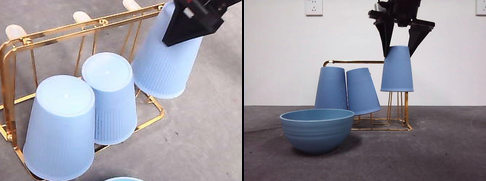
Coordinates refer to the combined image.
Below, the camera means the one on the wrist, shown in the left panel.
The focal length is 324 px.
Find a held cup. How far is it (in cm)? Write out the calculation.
Position in the image: (165, 60)
Opposite edges: (143, 41), (194, 62)
Size in pixels = √((194 - 143)² + (62 - 41)²) = 55 px
Actual size ≈ 7.1 cm
Depth = focal length · actual size / size in pixels = 324 · 7.1 / 55 = 41.8 cm
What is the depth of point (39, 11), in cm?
60.4
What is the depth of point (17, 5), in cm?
59.4
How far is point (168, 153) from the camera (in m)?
0.52
